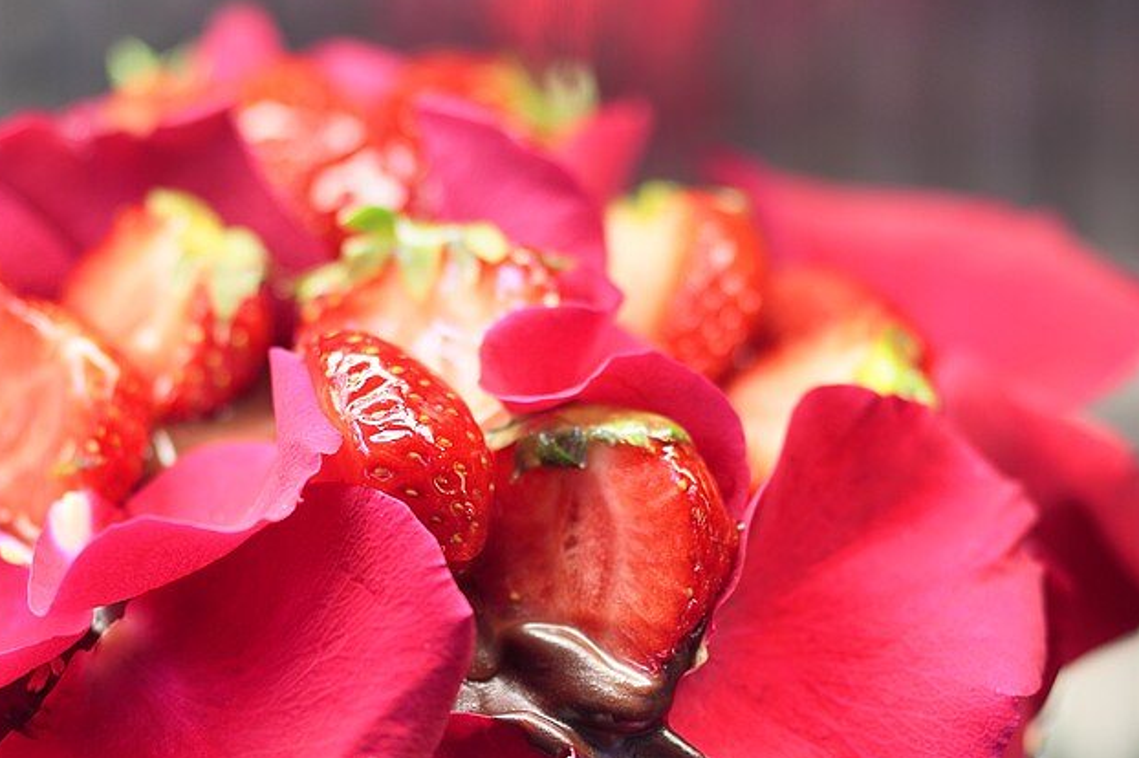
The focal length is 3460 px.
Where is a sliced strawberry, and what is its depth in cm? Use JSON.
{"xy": [607, 533], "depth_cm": 40.0}
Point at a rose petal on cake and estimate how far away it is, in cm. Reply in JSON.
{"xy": [215, 751], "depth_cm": 38.1}
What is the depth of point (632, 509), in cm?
39.8
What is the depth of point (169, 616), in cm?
39.4
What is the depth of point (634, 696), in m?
0.398
